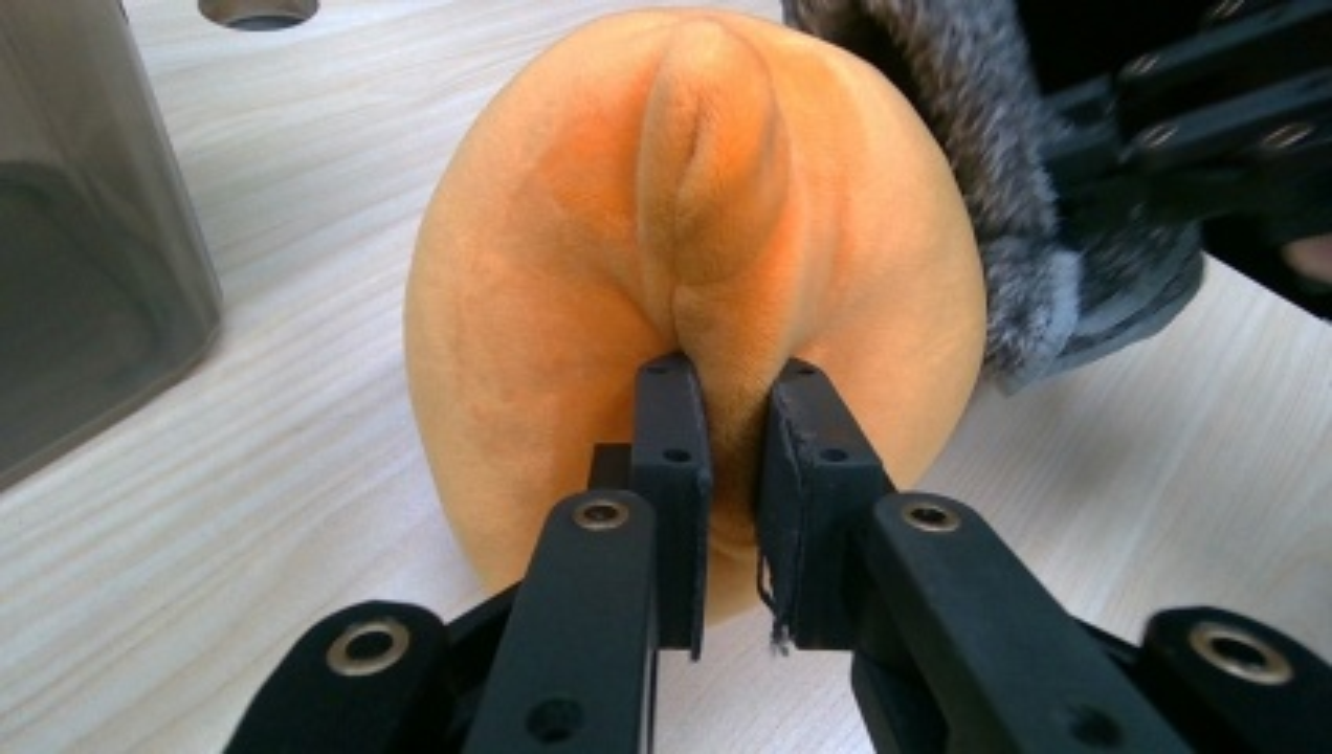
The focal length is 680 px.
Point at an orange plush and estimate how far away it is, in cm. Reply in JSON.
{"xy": [695, 202], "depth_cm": 8.6}
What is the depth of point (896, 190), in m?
0.100
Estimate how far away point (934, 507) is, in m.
0.072
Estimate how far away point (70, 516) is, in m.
0.165
